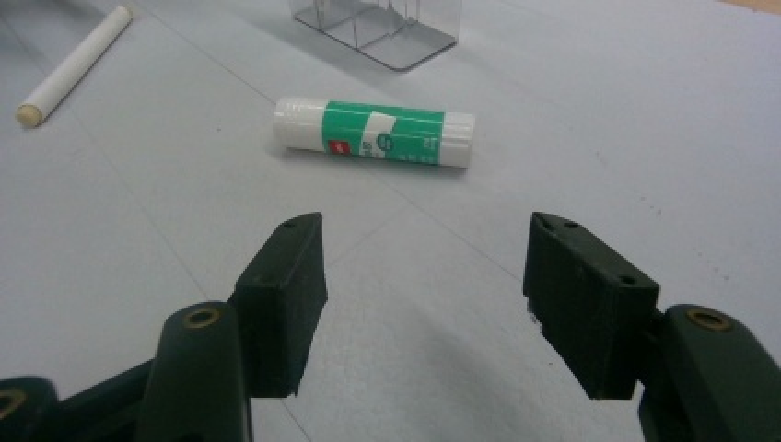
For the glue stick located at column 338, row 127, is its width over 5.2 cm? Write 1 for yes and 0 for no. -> 0
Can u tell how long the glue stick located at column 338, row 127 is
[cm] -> It's about 9.4 cm long.
